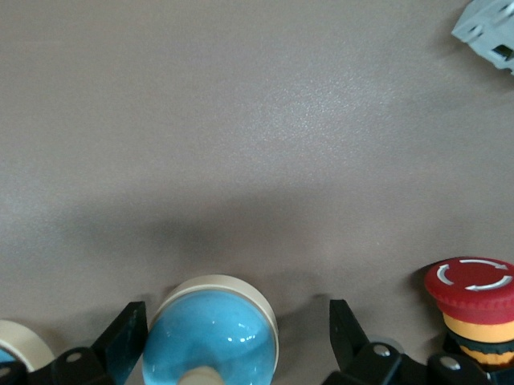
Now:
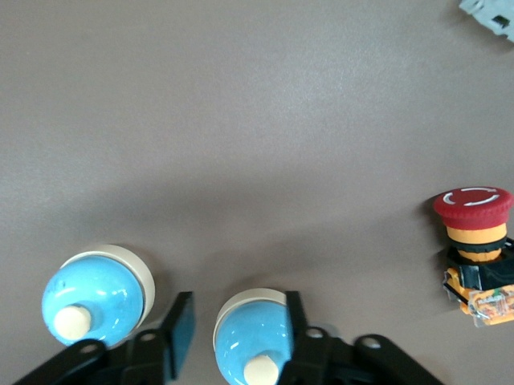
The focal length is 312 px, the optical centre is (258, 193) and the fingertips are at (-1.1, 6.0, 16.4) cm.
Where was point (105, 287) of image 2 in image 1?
out of view
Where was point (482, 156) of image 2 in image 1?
[485, 218]
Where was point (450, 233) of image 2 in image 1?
[447, 322]
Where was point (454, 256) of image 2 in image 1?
[453, 349]
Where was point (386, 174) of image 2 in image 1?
[364, 237]
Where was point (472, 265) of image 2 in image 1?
[480, 367]
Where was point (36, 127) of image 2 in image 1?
out of view
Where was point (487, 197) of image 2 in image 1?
[496, 279]
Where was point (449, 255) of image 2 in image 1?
[446, 347]
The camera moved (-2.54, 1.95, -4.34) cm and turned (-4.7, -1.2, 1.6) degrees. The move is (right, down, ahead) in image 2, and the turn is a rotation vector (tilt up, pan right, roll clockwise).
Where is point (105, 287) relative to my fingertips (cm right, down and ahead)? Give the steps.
In image 1: out of view, so can't triangulate
Depth by eye ≈ 18.1 cm
Right of the camera = (x - centre x) * depth / focal length = (105 - 258) * 18.1 / 312 = -8.9 cm
Down from the camera = (y - centre y) * depth / focal length = (287 - 193) * 18.1 / 312 = 5.5 cm
Offset = (right, down, depth) - fingertips = (-8.9, 5.5, 18.1) - (-1.1, 6.0, 16.4) = (-7.8, -0.5, 1.7) cm
Would closing now pinch that exact spot? no
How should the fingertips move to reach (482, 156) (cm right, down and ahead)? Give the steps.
In image 1: (485, 218)
Lens distortion: small
Without the rotation = (485, 218) rotated by (4.7, 1.2, -1.6) degrees = (495, 186)
Shift in y = 186 - 156 = 30 px
Pixels from centre = 186 - 193 = -7 px
Depth = (focal length * move down - pixels from centre * move ahead) / shift = (312 * 1.95 - (-7) * (-4.34)) / 30 = (608.4 - 30.38) / 30 = 578.02 / 30 = 19.3 cm
Right of the camera = (x - centre x) * depth / focal length = (482 - 258) * 19.3 / 312 = 13.9 cm
Down from the camera = (y - centre y) * depth / focal length = (156 - 193) * 19.3 / 312 = -2.3 cm
Offset = (right, down, depth) - fingertips = (13.9, -2.3, 19.3) - (-1.1, 6.0, 16.4) = (15.0, -8.3, 2.9) cm
Would closing now pinch that exact spot? no
